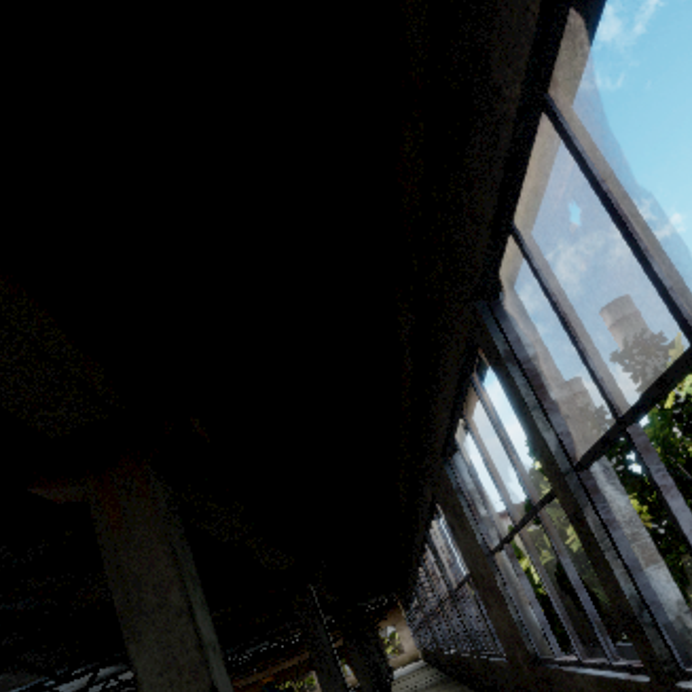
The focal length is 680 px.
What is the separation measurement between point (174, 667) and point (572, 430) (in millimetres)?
2968

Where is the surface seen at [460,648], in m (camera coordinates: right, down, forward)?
(2.89, 7.65, 16.26)

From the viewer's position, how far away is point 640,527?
13.2 ft

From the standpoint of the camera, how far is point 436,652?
87.2ft

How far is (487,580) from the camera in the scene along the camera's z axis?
834 centimetres

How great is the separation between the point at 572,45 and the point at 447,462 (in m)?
6.14

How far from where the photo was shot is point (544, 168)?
3609 mm

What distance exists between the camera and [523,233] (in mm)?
3787

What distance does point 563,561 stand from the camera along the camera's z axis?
515cm

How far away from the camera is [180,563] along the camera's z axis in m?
4.51

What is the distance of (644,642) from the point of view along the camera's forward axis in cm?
382

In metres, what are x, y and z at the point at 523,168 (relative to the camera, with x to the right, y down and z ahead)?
(0.88, -0.85, 3.42)

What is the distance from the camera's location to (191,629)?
167 inches

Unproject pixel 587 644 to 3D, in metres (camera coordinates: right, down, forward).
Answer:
(8.55, 10.60, 22.80)
